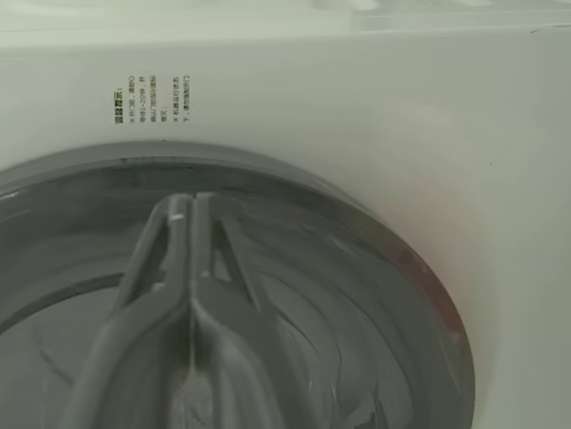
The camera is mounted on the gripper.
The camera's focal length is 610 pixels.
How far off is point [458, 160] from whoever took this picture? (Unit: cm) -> 45.5 cm
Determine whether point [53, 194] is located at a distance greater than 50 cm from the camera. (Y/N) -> N
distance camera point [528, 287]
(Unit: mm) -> 518 mm
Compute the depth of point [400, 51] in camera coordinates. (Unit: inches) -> 16.2 in
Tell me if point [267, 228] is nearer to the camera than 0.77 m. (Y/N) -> Y
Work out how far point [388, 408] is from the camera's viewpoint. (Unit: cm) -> 49.9 cm
